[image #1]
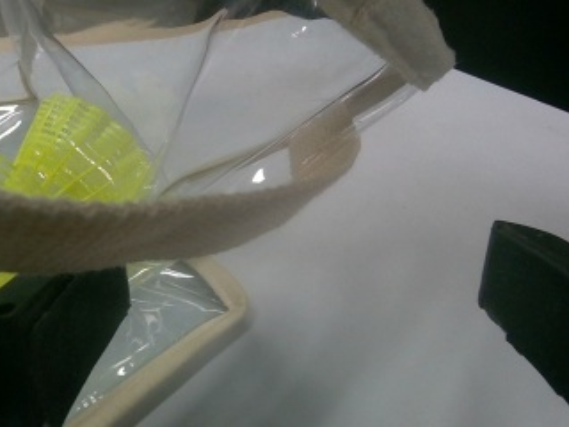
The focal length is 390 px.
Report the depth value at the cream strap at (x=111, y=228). approx. 4.3cm
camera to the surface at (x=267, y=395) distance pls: approx. 15.3cm
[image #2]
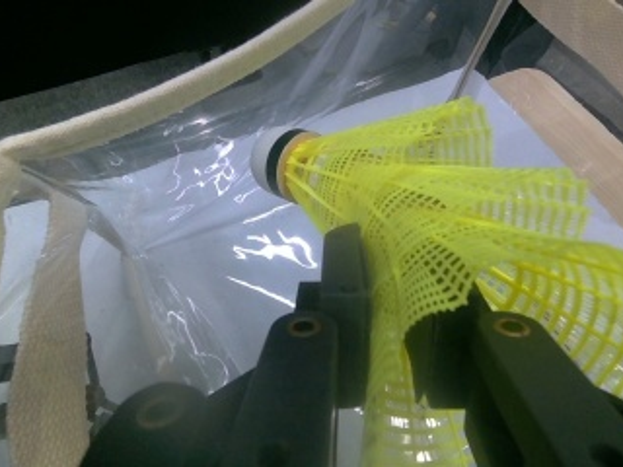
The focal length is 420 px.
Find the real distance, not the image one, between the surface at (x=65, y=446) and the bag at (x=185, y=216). approx. 20.3cm
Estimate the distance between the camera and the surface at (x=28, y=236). approx. 30.3cm
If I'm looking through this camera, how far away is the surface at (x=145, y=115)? approx. 9.3cm
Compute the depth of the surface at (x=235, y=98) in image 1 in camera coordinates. approx. 35.5cm
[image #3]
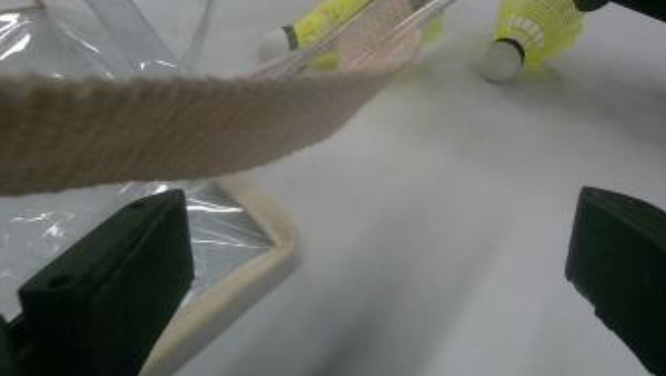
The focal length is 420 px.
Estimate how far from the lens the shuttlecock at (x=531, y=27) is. approx. 28.8cm
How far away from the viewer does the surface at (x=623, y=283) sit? approx. 7.6cm
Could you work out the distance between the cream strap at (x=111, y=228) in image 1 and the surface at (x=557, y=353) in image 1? approx. 8.0cm
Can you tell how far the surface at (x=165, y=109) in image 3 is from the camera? approx. 4.2cm
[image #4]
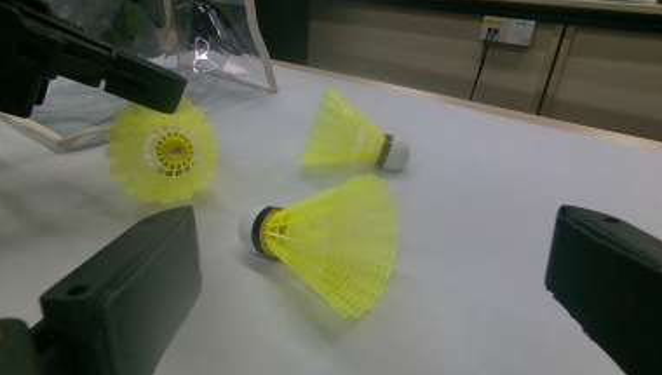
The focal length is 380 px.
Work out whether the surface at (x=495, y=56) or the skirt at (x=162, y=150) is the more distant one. the surface at (x=495, y=56)
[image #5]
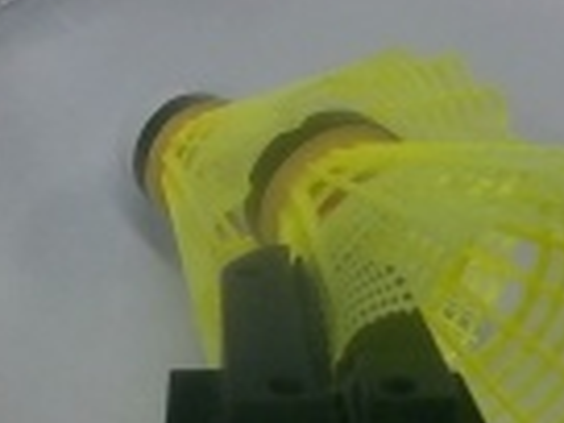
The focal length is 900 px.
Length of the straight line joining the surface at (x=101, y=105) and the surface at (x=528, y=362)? approx. 12.1cm
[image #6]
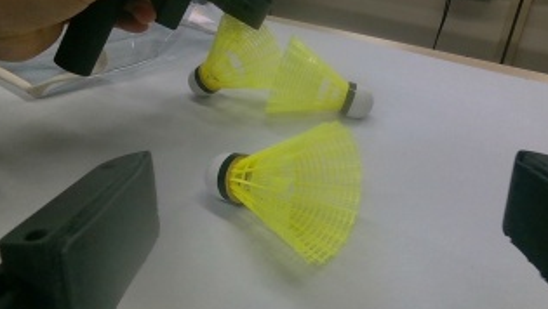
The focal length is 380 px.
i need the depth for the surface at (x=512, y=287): approx. 16.5cm
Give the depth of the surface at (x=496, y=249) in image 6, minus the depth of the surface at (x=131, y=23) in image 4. -19.9cm
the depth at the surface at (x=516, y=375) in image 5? approx. 15.1cm
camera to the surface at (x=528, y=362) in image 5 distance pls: approx. 14.8cm
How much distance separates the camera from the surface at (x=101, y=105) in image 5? approx. 22.0cm
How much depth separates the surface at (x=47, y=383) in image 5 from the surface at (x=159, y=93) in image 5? approx. 4.0cm
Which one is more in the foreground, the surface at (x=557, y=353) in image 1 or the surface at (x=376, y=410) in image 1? the surface at (x=557, y=353) in image 1
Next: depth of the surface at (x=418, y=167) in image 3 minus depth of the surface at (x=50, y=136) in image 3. approx. 18.1cm
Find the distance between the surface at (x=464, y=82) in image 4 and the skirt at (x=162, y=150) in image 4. approx. 146.3cm
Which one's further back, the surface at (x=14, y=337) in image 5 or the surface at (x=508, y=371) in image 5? the surface at (x=14, y=337) in image 5
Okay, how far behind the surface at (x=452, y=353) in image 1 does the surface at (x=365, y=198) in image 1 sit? approx. 8.2cm
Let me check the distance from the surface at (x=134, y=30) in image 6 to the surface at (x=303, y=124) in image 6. approx. 13.8cm
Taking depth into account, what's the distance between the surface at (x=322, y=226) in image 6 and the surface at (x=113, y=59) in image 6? approx. 31.3cm
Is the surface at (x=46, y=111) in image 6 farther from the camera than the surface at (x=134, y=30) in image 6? yes
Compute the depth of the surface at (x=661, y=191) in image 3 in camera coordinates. approx. 24.1cm
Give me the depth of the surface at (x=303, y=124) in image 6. approx. 29.2cm
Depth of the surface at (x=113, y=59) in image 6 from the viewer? approx. 40.0cm
